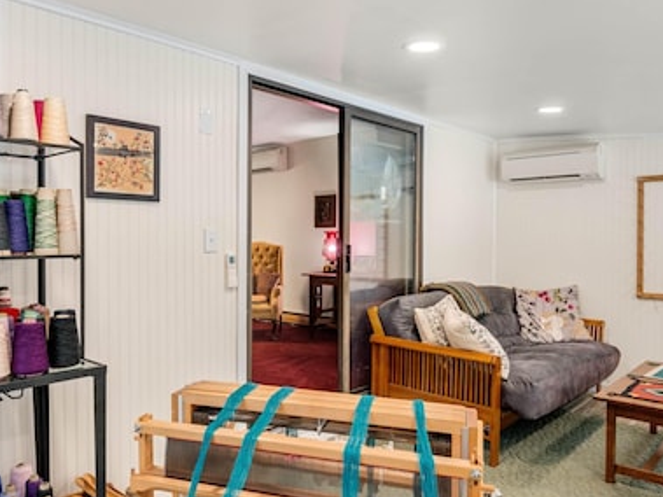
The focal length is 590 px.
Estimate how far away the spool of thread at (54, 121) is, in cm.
197.9
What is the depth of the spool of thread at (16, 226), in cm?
190.7
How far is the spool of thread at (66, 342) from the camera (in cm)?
192.4
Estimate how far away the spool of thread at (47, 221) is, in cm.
197.1
